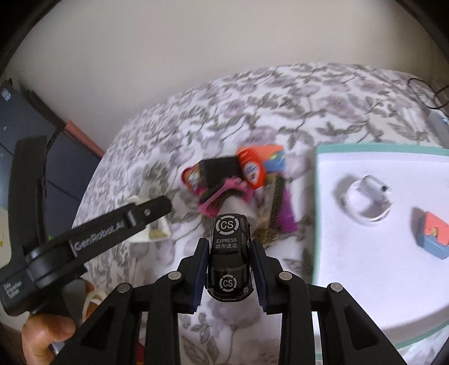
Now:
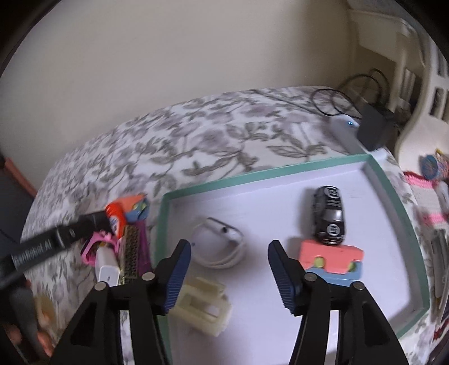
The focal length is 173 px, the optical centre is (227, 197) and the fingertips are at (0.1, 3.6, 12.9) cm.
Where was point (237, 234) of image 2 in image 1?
[392, 193]
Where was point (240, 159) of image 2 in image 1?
[368, 128]
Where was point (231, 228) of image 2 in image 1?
[387, 188]
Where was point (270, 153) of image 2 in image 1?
[391, 130]
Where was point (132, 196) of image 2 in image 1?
[264, 146]
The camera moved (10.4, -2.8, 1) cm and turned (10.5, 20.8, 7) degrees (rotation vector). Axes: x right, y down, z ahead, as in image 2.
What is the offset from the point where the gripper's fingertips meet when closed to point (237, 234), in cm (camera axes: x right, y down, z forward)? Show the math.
In image 1: (392, 193)
Lens distortion: too large to triangulate
Estimated depth ≈ 15.5 cm
Right of the camera = (x − centre x) × depth ÷ focal length = (237 − 227) × 15.5 ÷ 173 = 0.9 cm
Down from the camera = (y − centre y) × depth ÷ focal length = (234 − 197) × 15.5 ÷ 173 = 3.3 cm
Offset = (right, down, depth) − fingertips = (0.9, 3.3, 15.5) − (0.1, 3.6, 12.9) = (0.8, -0.3, 2.6) cm
If I closed now, would that point be between the fingertips? no
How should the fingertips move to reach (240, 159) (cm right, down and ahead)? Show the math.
In image 1: (368, 128)
Lens distortion: too large to triangulate
Estimated depth ≈ 25.0 cm
Right of the camera ≈ 1.8 cm
Down from the camera ≈ -5.7 cm
Offset = (right, down, depth) − fingertips = (1.8, -5.7, 25.0) − (0.1, 3.6, 12.9) = (1.7, -9.3, 12.1) cm
If I closed now, would that point be between the fingertips? no
